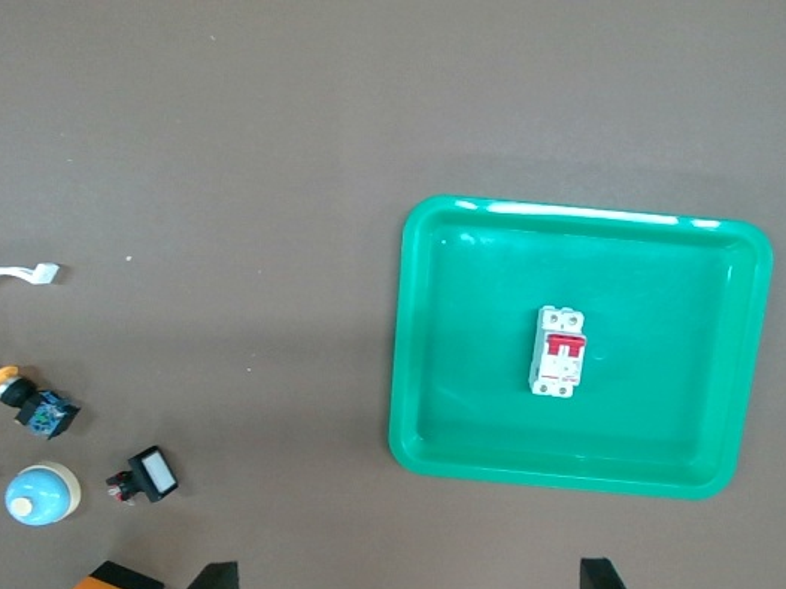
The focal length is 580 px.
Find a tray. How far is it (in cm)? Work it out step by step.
Location: (668, 290)
Endpoints: (397, 331), (754, 364)
Size in pixels = √((754 - 397)² + (364 - 331)²) = 359 px
True size ≈ 33.3 cm
Distance from the camera = focal length × true size / size in pixels = 580 × 33.3 / 359 = 53.8 cm
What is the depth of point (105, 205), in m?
0.551
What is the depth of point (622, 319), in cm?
55.2
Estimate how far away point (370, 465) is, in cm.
58.9
